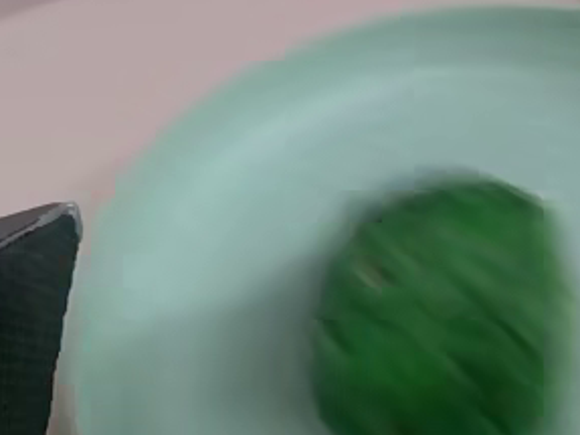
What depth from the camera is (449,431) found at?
5.94 inches

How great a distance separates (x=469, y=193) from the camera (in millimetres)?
162

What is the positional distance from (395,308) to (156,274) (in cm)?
7.5

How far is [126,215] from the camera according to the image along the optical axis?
21.4 centimetres

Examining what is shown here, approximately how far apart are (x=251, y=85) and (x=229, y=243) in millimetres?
59

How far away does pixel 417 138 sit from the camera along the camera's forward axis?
23.2cm

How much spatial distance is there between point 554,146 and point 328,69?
0.07 meters

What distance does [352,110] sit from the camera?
0.801 feet

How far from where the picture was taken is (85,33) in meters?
0.32

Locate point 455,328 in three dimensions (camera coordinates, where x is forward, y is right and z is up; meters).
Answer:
(0.149, 0.031, -0.020)

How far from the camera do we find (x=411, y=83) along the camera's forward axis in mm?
248

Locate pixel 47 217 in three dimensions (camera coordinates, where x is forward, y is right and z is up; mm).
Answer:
(94, -29, 0)

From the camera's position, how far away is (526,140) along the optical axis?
0.22 metres

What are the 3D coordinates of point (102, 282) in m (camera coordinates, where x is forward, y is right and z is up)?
(0.199, -0.046, -0.016)

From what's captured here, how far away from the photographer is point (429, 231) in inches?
6.11
